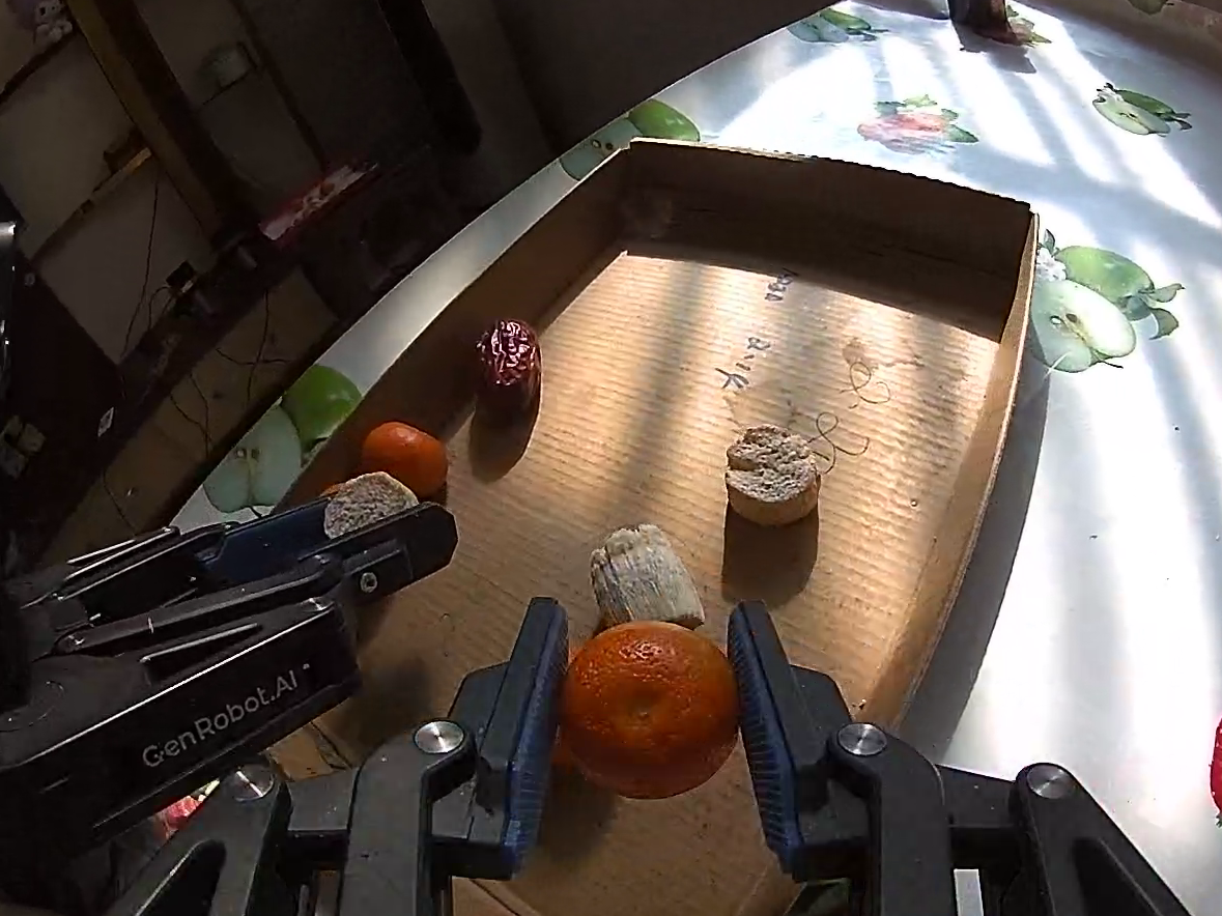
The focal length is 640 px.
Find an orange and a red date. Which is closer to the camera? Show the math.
Orange: at (648, 702), depth ≈ 9.8 cm
Red date: at (509, 355), depth ≈ 23.8 cm
Comparison: 9.8 < 23.8
Answer: orange
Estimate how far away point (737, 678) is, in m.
0.10
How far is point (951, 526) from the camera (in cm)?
16.3
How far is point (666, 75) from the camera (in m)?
1.53
